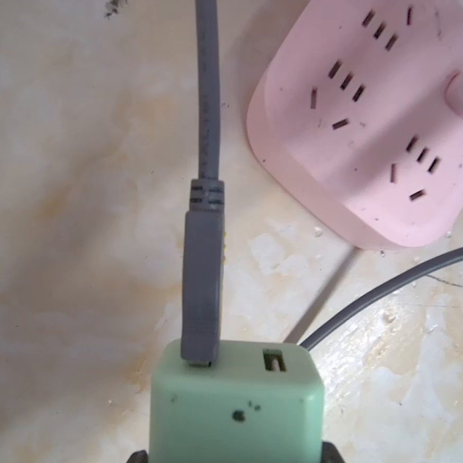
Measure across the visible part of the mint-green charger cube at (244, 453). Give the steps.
Real size ≈ 3.9 cm
Endpoints: (149, 448), (320, 457)
Size in pixels = √((320 - 149)² + (457 - 448)²) = 171 px
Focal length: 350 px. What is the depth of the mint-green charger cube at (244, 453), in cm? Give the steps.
Distance from the camera = focal length · real size / size in pixels = 350 · 3.9 / 171 = 8.0 cm
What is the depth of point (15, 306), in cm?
13.7
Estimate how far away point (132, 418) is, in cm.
14.7
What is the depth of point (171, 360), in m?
0.085
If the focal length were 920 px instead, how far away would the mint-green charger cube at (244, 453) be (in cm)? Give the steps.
Distance from the camera = focal length · real size / size in pixels = 920 · 3.9 / 171 = 21.0 cm
